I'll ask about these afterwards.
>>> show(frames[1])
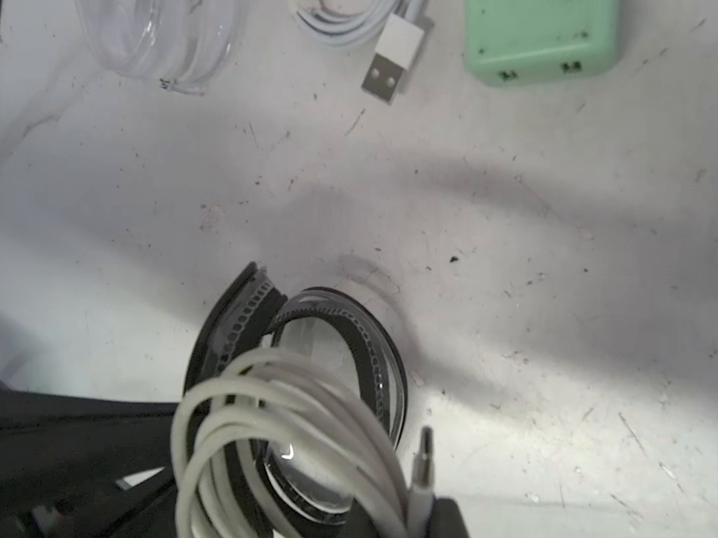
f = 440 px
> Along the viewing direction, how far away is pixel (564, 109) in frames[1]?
13.7 centimetres
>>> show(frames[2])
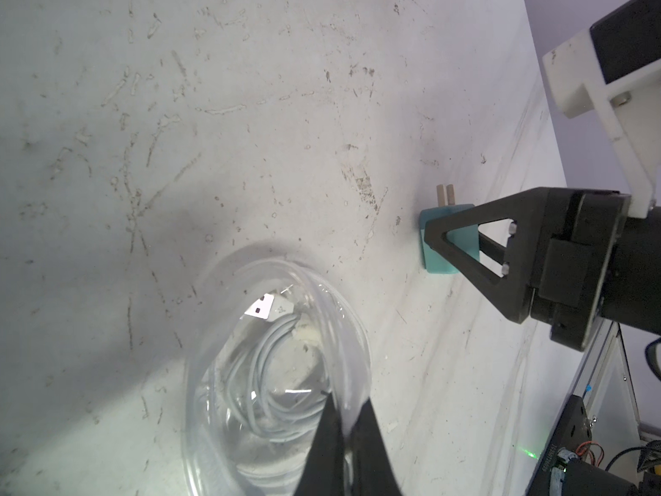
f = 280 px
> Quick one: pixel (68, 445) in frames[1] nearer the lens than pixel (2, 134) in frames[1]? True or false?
True
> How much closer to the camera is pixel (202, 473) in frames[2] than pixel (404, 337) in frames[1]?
4.3 centimetres
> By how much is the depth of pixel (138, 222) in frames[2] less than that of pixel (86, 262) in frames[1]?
17.1 centimetres
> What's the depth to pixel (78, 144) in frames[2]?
12.0 centimetres
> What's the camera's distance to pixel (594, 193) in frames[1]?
13.4 centimetres
